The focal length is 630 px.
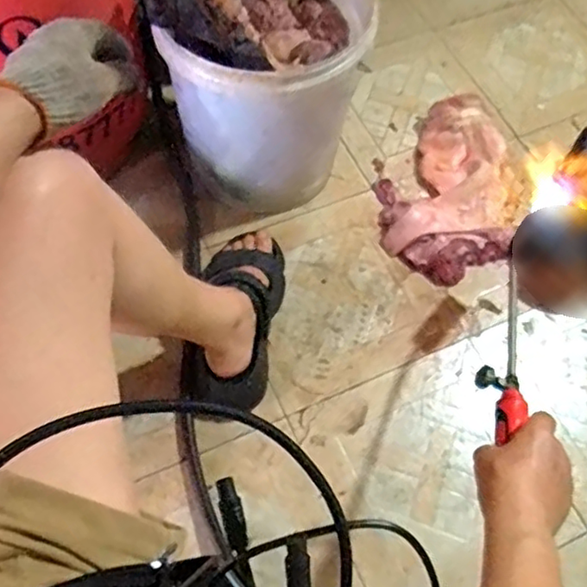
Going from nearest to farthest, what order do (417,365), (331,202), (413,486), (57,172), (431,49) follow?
1. (57,172)
2. (413,486)
3. (417,365)
4. (331,202)
5. (431,49)

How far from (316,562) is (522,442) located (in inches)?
14.54

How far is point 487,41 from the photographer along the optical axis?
4.435 feet

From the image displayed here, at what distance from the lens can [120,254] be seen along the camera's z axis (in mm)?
544

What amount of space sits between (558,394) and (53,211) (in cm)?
77.6

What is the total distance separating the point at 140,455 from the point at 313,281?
1.205ft

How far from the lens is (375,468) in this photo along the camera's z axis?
854mm

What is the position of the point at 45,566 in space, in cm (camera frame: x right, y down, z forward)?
(-16.6, 18.3, 42.0)

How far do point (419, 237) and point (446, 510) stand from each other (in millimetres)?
418

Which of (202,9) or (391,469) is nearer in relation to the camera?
(202,9)

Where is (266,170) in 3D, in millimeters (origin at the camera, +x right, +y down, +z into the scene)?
(-41, -184, 938)

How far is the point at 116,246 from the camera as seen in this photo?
0.54 meters

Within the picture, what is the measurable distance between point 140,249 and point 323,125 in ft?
1.35

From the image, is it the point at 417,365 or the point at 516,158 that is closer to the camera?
the point at 417,365

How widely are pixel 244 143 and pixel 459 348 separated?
44.2 cm

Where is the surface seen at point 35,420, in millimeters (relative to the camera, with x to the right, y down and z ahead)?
(-191, 94, 465)

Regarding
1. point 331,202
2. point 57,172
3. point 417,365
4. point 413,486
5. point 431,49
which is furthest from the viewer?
point 431,49

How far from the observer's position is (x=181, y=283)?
656 mm

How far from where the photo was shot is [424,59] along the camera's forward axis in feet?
4.21

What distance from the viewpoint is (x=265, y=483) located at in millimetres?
844

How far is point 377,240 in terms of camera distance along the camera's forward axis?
3.440 feet

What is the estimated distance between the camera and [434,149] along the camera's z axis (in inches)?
44.18

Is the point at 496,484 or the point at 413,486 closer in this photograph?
the point at 496,484
